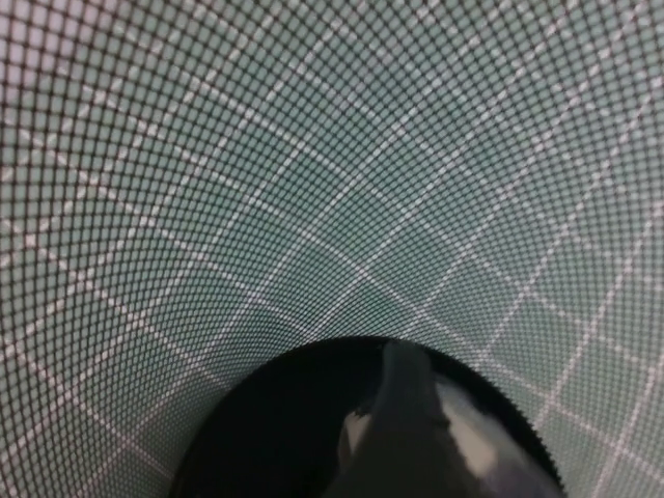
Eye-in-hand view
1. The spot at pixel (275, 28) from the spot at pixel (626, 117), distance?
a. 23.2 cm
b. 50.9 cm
a
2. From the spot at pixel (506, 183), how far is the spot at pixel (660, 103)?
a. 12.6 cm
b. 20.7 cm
a
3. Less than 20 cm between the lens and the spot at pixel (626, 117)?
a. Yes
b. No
b
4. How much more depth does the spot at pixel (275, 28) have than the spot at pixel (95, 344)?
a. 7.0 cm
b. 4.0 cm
a
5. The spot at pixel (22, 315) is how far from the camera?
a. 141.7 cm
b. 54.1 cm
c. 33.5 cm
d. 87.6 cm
c
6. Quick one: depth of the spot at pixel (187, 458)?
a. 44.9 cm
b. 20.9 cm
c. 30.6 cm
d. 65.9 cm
c
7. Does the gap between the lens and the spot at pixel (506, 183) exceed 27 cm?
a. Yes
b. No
a
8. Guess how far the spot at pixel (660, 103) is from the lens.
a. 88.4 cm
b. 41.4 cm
b
